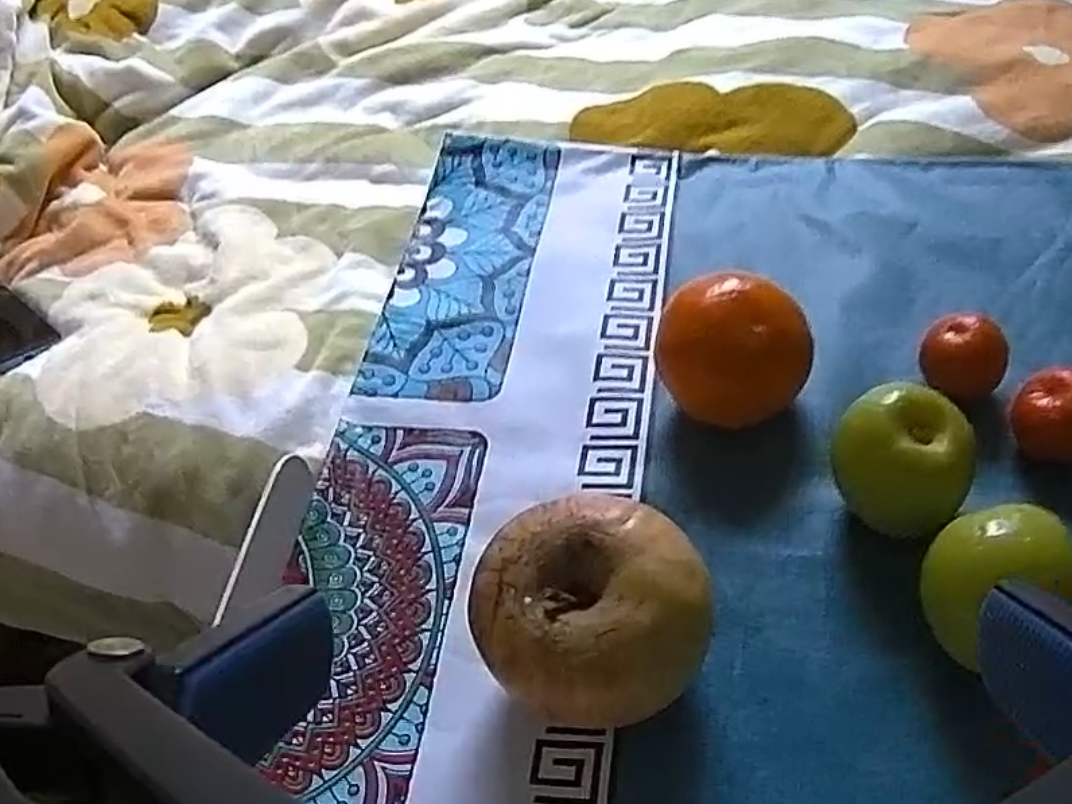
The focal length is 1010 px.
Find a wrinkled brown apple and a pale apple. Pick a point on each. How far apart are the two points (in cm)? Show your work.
Wrinkled brown apple: at (586, 595), depth ≈ 28.8 cm
Pale apple: at (900, 450), depth ≈ 33.1 cm
Gap in the image plane ≈ 10.9 cm
Depth gap = 33.1 - 28.8 = 4.3 cm
Distance = √(gap in the image plane² + depth gap²) = √(10.9² + 4.3²) = 11.7 cm
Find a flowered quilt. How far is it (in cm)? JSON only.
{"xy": [182, 134], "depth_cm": 97.9}
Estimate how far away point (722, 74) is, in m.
0.94
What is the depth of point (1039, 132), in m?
0.89
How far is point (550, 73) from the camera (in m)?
1.00
